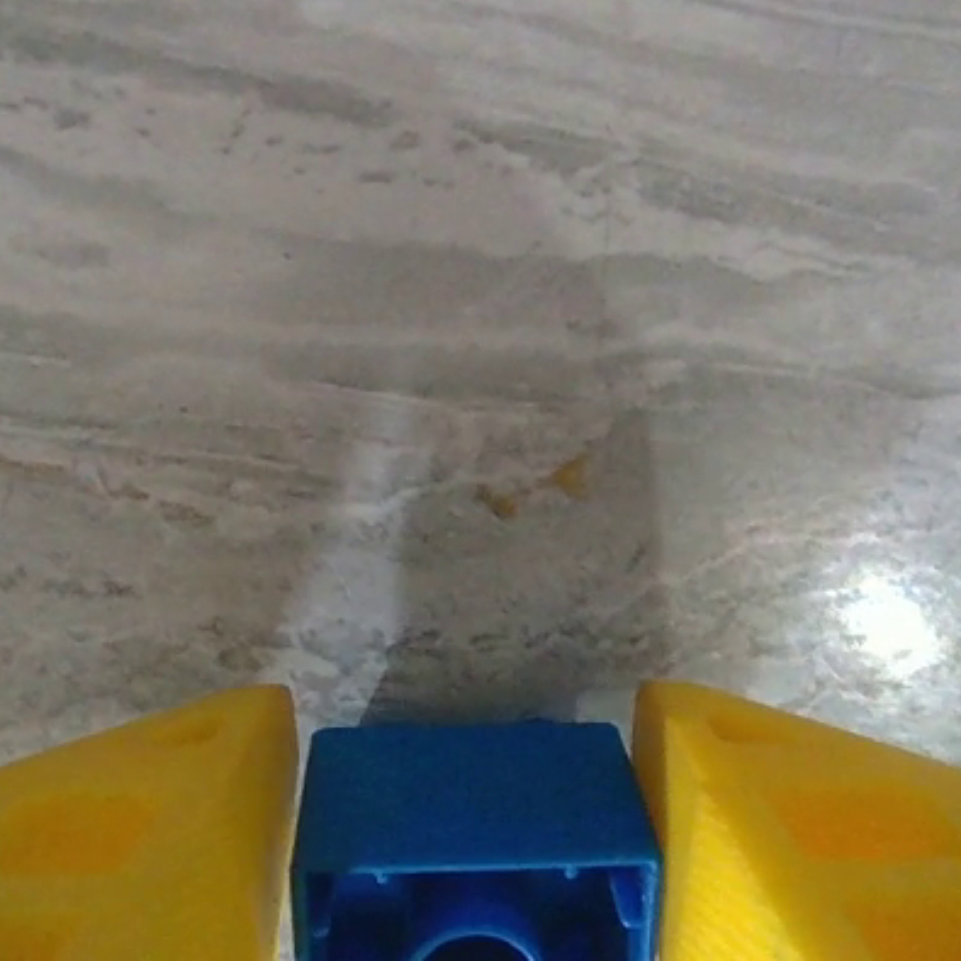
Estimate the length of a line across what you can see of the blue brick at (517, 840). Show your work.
Actual size: about 3.0 cm
Edges: (298, 840), (655, 840)
Apparent size = 655 - 298 = 357 px
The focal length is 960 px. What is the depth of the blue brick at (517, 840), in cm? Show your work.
Depth = focal length * actual size / apparent size = 960 * 3.0 / 357 = 8.1 cm
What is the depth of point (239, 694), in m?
0.09
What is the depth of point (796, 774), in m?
0.07
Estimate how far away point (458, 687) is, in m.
0.10
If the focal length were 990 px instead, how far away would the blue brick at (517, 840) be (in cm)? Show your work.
Depth = focal length * actual size / apparent size = 990 * 3.0 / 357 = 8.3 cm
